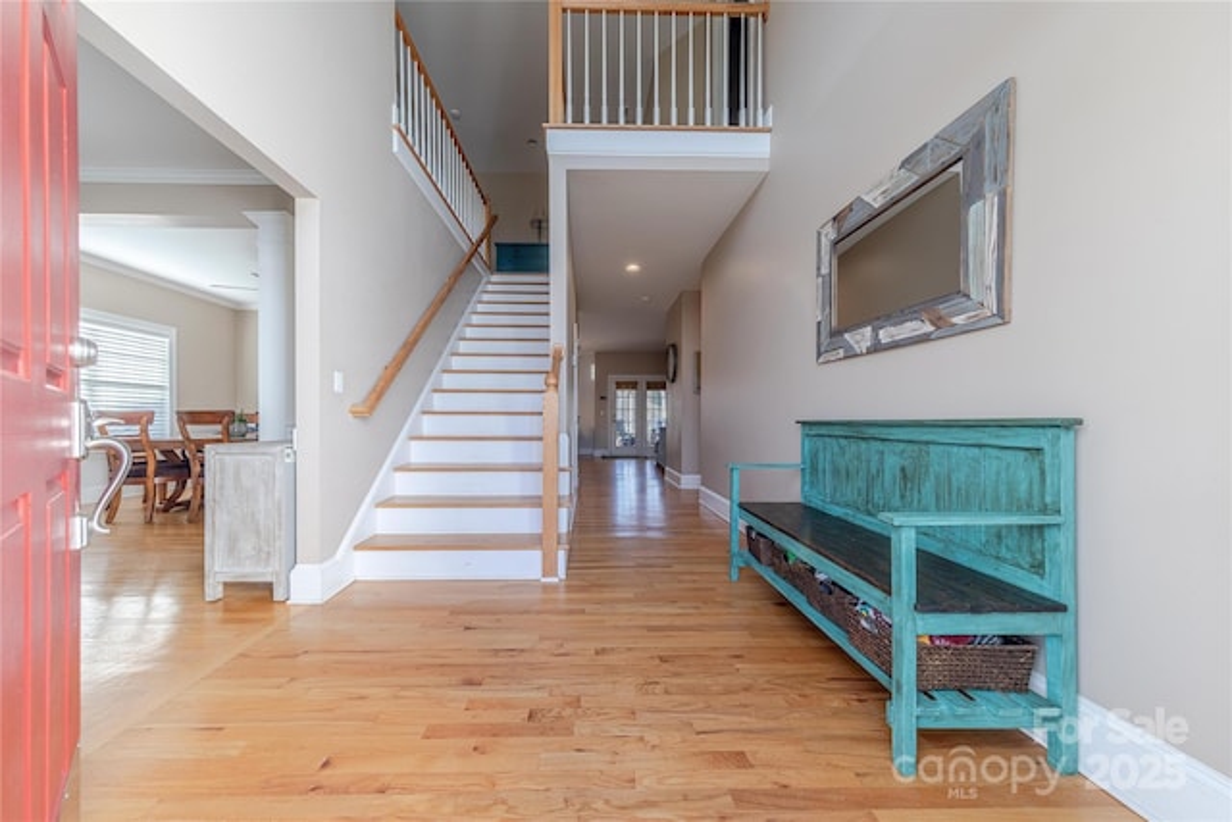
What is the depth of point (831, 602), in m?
1.859
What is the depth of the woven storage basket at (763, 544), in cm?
256.2
